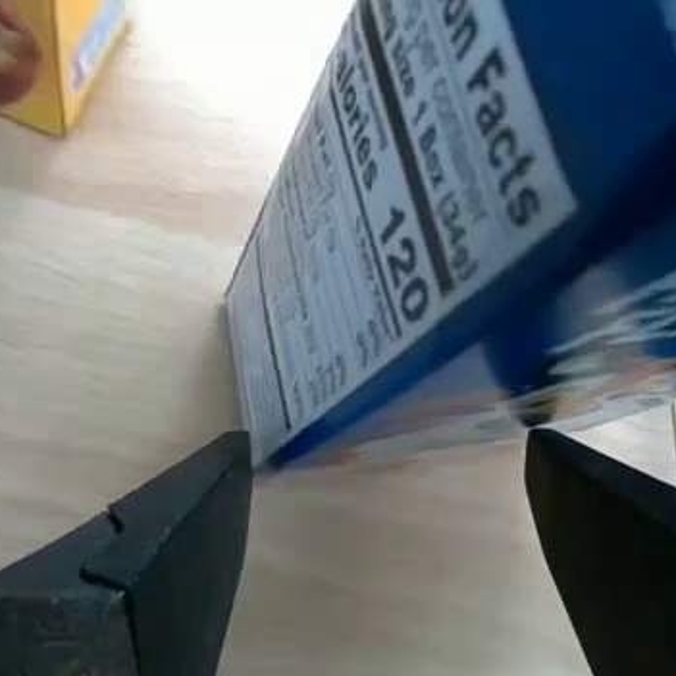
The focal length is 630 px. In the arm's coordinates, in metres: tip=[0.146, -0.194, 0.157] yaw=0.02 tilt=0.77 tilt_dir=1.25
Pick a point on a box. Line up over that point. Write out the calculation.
Box: at (10, 54)
Spot straight below the gripper: (398, 454)
Gap right in the image ≈ -0.075 m
Gap up in the image ≈ 0.071 m
Image right, in the arm's axes = (cos(yaw), sin(yaw)) = (cos(0.02), sin(0.02)) = (1.000, 0.020)
Image up, in the arm's axes = (-sin(yaw), cos(yaw)) = (-0.020, 1.000)
Move = gap right * image right + gap up * image up = -0.075 * (1.000, 0.020) + 0.071 * (-0.020, 1.000) = (-0.076, 0.069) m
Target = tip + move = (0.146, -0.194) + (-0.076, 0.069) = (0.070, -0.125) m
Distance to move = sqrt((-0.076)^2 + 0.069^2) = 0.103 m
Lined up to begin with (within 0.02 m)? 0.103 >= 0.02, so no
